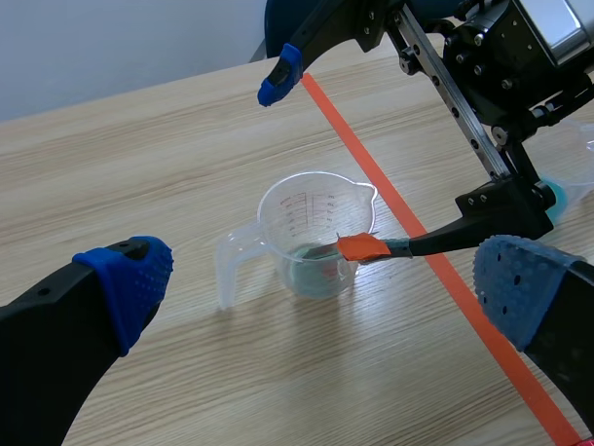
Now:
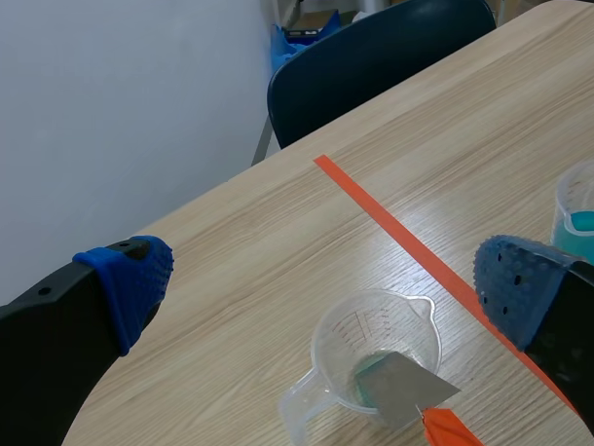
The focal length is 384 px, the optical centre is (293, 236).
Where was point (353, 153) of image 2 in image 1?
[336, 78]
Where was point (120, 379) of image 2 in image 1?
[59, 222]
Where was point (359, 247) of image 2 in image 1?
[320, 157]
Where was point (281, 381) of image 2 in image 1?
[220, 250]
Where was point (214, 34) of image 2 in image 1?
out of view
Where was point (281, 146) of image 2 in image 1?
[268, 56]
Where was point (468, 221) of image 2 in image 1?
[423, 157]
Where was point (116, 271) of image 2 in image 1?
on the gripper
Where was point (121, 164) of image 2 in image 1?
[94, 40]
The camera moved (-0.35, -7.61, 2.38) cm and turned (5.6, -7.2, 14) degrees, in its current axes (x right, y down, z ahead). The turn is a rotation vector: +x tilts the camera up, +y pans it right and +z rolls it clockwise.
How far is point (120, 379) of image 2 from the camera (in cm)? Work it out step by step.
Same point in image 1: (59, 222)
Lens distortion: small
Corrected for the turn = (59, 222) rotated by (-5.6, 7.2, -14) degrees = (127, 307)
Disparity in y = 307 − 379 = -72 px
Pixels from centre = 307 − 236 = 71 px
Depth = (focal length × move down − pixels from centre × move ahead) / disparity = (384 × (-7.61) − 71 × 2.38) / (-72) = (-2922.24 − 168.98) / (-72) = -3091.22 / (-72) = 42.9 cm
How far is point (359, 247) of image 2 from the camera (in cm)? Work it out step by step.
Same point in image 1: (320, 157)
Lens distortion: small
Corrected for the turn = (320, 157) rotated by (-5.6, 7.2, -14) degrees = (352, 184)
Disparity in y = 184 − 247 = -63 px
Pixels from centre = 184 − 236 = -52 px
Depth = (focal length × move down − pixels from centre × move ahead) / disparity = (384 × (-7.61) − (-52) × 2.38) / (-63) = (-2922.24 − (-123.76)) / (-63) = -2798.48 / (-63) = 44.4 cm
